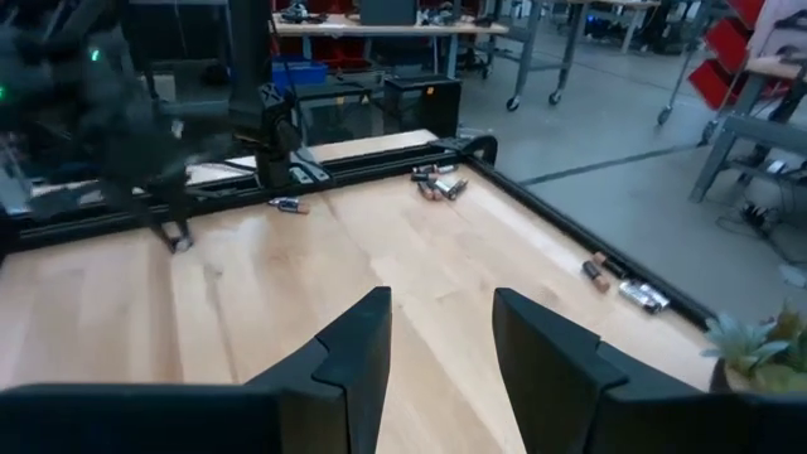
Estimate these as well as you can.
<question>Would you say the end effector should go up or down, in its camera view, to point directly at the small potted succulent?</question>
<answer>down</answer>
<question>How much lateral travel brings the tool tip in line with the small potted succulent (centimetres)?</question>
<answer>right by 28.9</answer>
